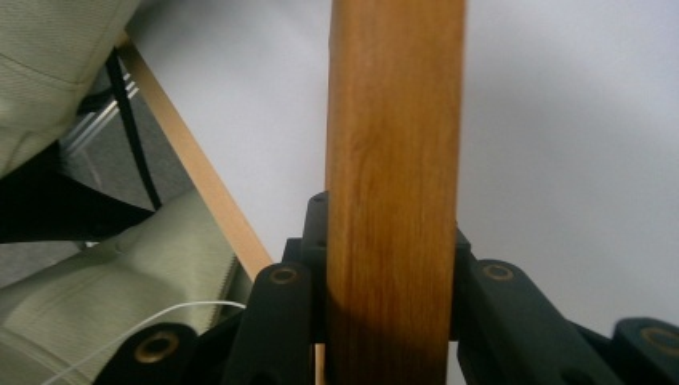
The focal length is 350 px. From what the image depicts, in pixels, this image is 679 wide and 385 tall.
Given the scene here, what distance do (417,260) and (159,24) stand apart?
26.9 centimetres

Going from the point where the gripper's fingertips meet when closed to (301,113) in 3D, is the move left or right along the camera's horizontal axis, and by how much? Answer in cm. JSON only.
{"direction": "left", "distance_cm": 3.1}

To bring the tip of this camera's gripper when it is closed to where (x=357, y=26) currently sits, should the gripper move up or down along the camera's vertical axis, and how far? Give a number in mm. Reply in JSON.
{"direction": "up", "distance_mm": 37}

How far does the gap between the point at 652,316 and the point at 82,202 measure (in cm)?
48.0

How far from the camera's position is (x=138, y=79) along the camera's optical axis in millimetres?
255

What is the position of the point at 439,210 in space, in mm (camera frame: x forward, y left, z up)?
(67, -20, -4)

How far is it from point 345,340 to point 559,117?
0.513ft

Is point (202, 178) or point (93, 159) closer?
point (202, 178)

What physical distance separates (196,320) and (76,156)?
1.375 m

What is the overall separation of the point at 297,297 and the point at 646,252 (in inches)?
6.46

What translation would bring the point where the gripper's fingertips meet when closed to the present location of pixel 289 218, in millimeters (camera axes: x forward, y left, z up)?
(92, 38, -9)

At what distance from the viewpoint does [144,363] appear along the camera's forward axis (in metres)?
0.055

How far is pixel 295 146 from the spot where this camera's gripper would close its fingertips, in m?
0.106

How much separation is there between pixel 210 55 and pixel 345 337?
0.726 feet

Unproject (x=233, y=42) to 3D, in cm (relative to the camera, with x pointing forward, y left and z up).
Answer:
(22.9, 7.0, 9.8)

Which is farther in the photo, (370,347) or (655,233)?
(655,233)

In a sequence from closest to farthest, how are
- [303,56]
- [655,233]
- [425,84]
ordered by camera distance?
[425,84], [655,233], [303,56]

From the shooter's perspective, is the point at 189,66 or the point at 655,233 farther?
the point at 189,66

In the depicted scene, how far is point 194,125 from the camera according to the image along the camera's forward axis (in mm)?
232

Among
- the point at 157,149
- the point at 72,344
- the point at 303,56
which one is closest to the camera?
the point at 303,56

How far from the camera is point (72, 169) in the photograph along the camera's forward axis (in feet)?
4.175

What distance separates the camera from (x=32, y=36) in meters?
0.200

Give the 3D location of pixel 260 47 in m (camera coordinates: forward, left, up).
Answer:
(0.221, 0.050, 0.092)

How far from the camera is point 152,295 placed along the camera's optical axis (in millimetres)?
277

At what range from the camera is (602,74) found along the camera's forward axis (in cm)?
16.2

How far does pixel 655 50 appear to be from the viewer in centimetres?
15.7

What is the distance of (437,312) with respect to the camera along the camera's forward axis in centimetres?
6.9
